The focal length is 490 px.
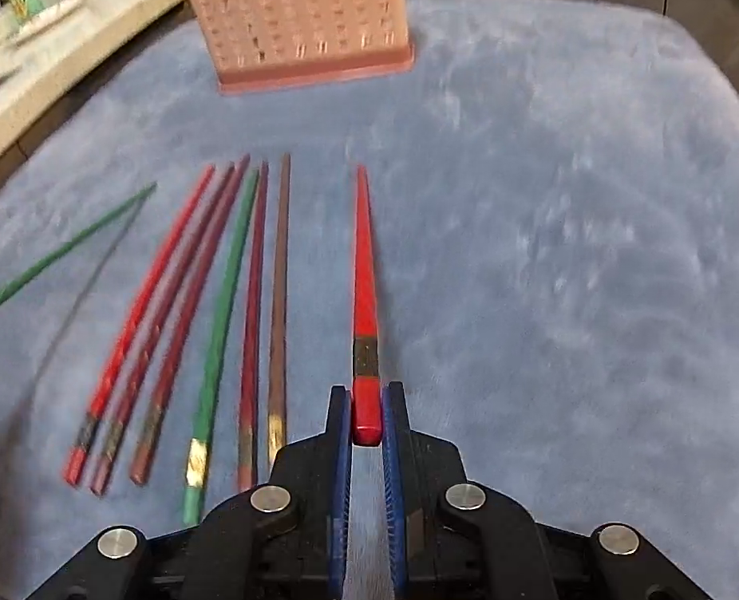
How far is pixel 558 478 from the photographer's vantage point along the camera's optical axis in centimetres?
18.5

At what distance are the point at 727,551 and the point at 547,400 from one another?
0.367 feet

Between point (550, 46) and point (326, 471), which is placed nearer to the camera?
point (326, 471)

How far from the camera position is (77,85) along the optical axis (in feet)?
1.743

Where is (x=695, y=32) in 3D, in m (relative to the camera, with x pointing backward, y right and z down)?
(-0.611, 0.555, -0.446)

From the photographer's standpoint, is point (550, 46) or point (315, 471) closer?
point (315, 471)

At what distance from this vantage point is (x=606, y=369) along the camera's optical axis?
210mm

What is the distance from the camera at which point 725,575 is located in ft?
0.463

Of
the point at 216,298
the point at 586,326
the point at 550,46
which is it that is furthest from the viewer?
the point at 550,46

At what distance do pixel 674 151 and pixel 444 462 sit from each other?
319 millimetres

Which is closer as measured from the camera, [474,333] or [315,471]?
[315,471]

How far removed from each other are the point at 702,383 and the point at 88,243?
39.3cm

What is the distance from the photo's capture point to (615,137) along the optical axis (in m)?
0.308

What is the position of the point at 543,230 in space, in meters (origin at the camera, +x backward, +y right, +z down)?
(-0.265, 0.098, -0.039)

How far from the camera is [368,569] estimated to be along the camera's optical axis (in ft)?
0.572

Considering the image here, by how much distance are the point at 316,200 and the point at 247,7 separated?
0.655 ft

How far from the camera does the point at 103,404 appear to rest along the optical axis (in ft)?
0.770

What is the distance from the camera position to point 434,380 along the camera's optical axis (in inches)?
8.74

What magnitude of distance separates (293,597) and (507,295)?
0.203 metres

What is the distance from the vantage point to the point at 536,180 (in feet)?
0.952

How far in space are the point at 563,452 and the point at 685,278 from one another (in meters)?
0.124

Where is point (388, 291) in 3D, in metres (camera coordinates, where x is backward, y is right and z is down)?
(-0.256, 0.010, -0.004)

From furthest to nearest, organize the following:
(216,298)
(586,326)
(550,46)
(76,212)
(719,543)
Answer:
(550,46)
(76,212)
(216,298)
(586,326)
(719,543)
